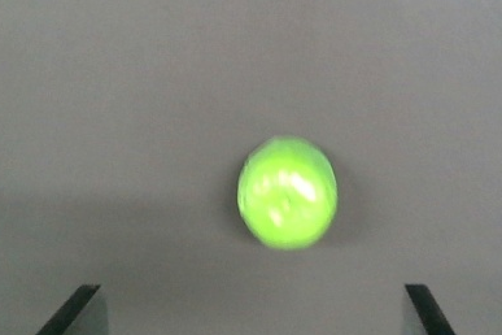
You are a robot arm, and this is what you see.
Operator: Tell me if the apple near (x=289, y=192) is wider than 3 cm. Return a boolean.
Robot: True
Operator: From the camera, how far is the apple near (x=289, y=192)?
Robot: 33 cm.
